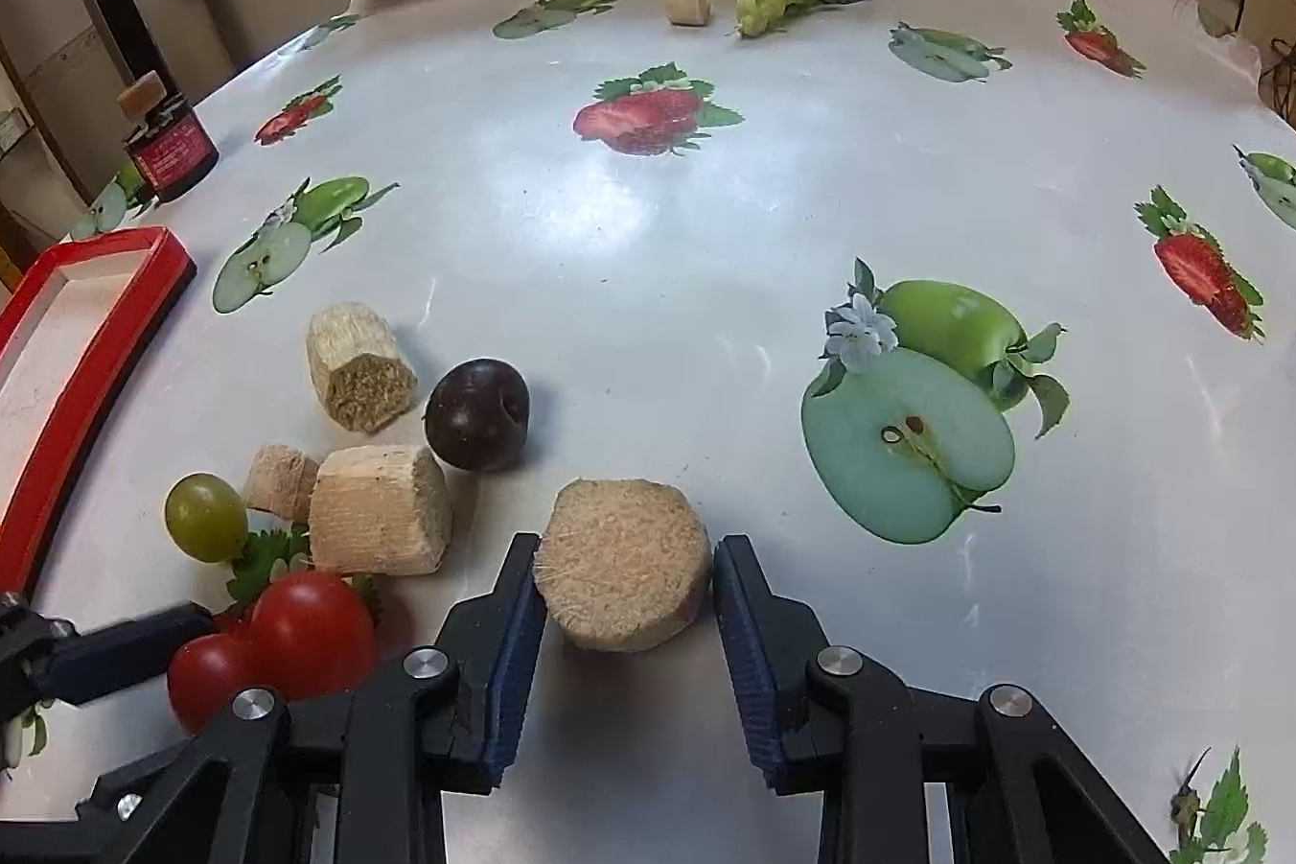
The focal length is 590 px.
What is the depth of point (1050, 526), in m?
0.12
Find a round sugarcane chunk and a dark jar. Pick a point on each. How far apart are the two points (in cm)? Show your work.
Round sugarcane chunk: at (624, 570), depth ≈ 10.5 cm
Dark jar: at (172, 146), depth ≈ 28.3 cm
Offset in the image plane ≈ 36.7 cm
Depth offset = 28.3 - 10.5 = 17.8 cm
Straight-line distance = √(offset in the image plane² + depth offset²) = √(36.7² + 17.8²) = 40.8 cm
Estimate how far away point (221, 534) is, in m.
0.13
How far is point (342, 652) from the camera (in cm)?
10.8
